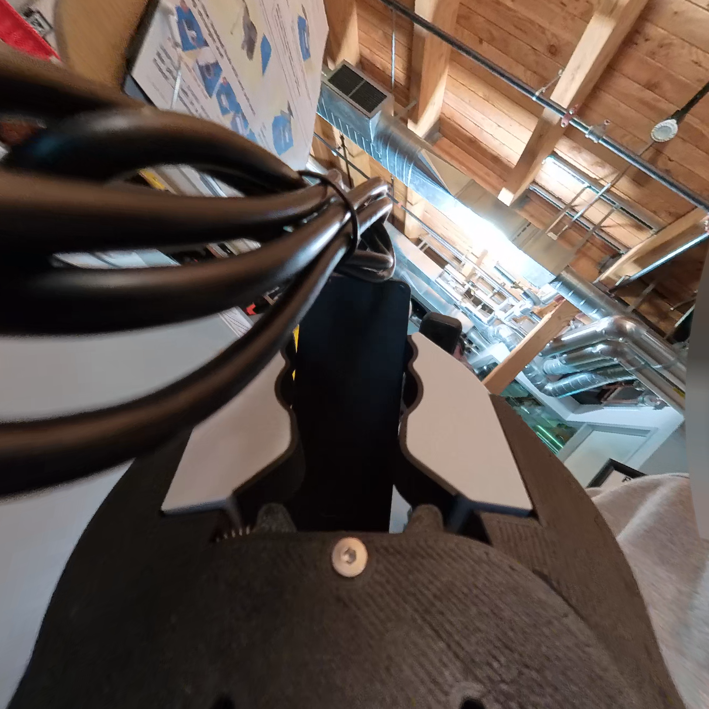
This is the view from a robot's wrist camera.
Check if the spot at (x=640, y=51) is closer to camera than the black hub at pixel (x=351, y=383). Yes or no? No
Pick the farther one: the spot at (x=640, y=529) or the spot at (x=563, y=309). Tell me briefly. Probably the spot at (x=563, y=309).
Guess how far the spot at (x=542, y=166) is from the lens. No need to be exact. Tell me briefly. Roughly 283 cm.
